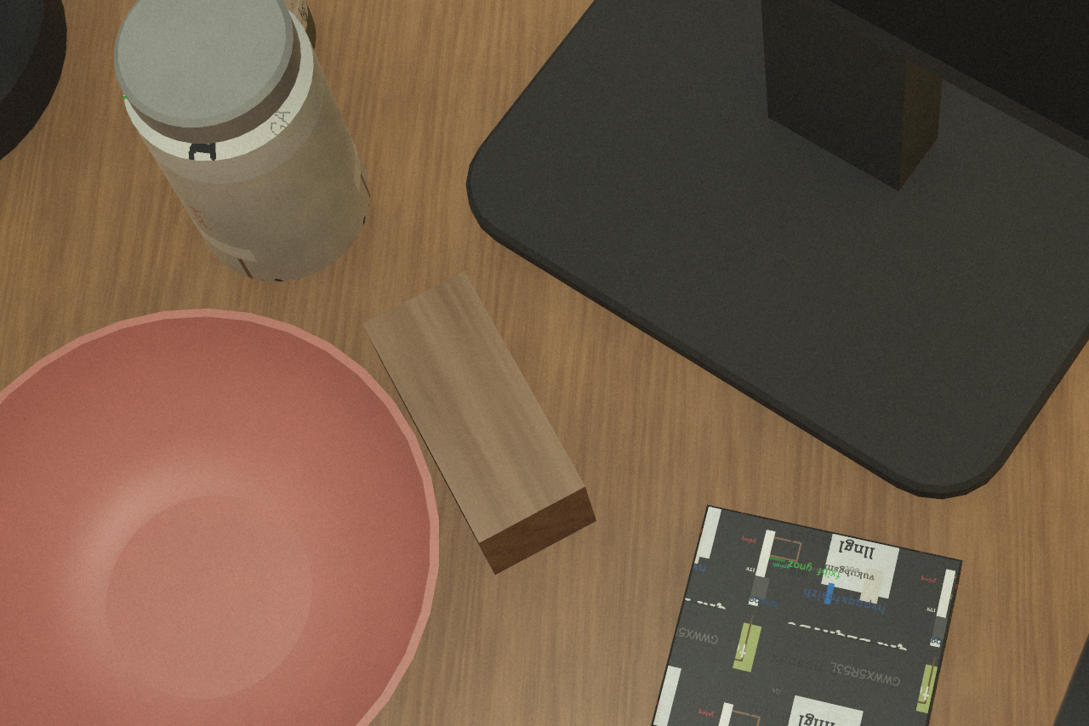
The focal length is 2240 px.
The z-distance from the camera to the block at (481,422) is seventy-four centimetres.
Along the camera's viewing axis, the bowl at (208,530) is seventy-eight centimetres out.
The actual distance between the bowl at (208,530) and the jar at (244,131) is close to fifteen centimetres.
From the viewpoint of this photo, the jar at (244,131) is seventy-one centimetres away.
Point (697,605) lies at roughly seventy-two centimetres from the camera.
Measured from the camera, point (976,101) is eighty centimetres away.
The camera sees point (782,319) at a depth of seventy-seven centimetres.
